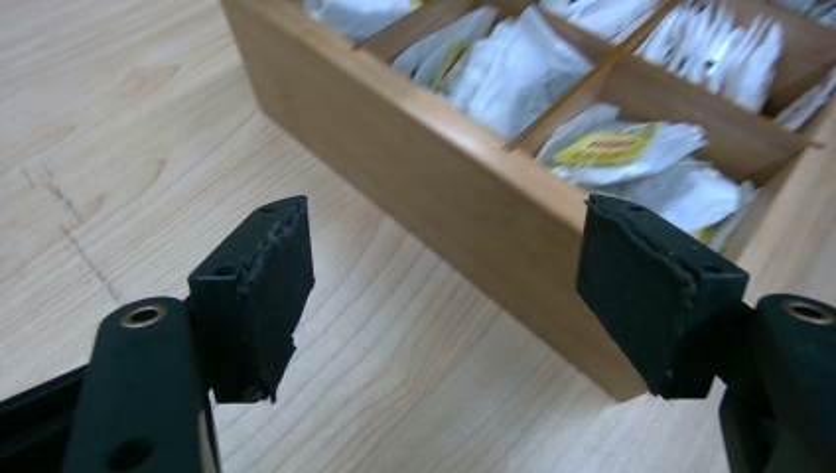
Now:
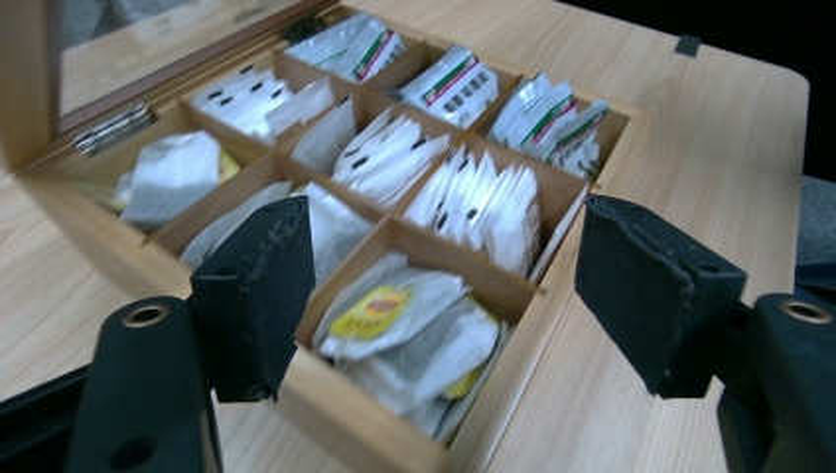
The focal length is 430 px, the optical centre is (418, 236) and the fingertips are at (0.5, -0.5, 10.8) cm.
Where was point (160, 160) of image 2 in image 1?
out of view
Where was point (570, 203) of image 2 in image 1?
[825, 72]
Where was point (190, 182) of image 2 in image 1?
[379, 9]
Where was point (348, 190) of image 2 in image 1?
[566, 22]
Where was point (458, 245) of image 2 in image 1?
[699, 88]
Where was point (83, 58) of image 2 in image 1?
out of view
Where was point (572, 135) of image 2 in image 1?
out of view
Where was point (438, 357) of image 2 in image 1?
[672, 206]
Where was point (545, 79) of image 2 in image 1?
out of view
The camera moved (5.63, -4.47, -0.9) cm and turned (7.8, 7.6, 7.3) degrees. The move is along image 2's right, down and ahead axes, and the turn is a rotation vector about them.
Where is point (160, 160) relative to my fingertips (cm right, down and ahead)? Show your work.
In image 1: out of view, so can't triangulate
Depth by eye ≈ 21.0 cm
Right of the camera = (x - centre x) * depth / focal length = (160 - 418) * 21.0 / 430 = -12.6 cm
Down from the camera = (y - centre y) * depth / focal length = (160 - 236) * 21.0 / 430 = -3.7 cm
From the fingertips = (right, down, depth) - fingertips = (-12.6, -3.7, 21.0) - (0.5, -0.5, 10.8) = (-13.1, -3.2, 10.2) cm
Would the fingertips close on that exact spot? no
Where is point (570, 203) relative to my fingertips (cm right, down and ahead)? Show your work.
In image 1: (825, 72)
Lens distortion: small
Corrected for the turn = (825, 72) rotated by (-7.8, -7.6, -7.3) degrees = (698, 109)
Shift in x = 698 - 570 = 128 px
Pixels from centre = 698 - 418 = 280 px
Depth = (focal length * move right - pixels from centre * move ahead) / shift = (430 * 5.63 - 280 * (-0.9)) / 128 = (2420.9 - (-252)) / 128 = 2672.9 / 128 = 20.9 cm
Right of the camera = (x - centre x) * depth / focal length = (570 - 418) * 20.9 / 430 = 7.4 cm
Down from the camera = (y - centre y) * depth / focal length = (203 - 236) * 20.9 / 430 = -1.6 cm
From the fingertips = (right, down, depth) - fingertips = (7.4, -1.6, 20.9) - (0.5, -0.5, 10.8) = (6.9, -1.1, 10.1) cm
Would the fingertips close on that exact spot? no
